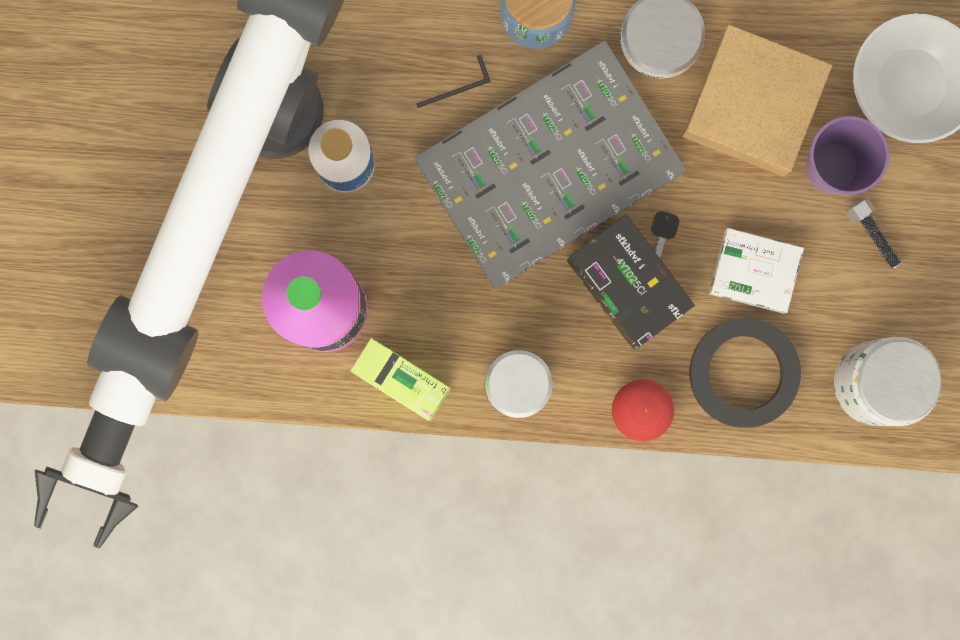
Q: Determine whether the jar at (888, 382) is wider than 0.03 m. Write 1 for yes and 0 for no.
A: 1
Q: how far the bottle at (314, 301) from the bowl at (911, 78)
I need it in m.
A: 0.71 m
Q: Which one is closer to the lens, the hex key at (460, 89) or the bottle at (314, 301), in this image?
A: The bottle
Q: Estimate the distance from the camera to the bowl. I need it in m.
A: 2.38 m
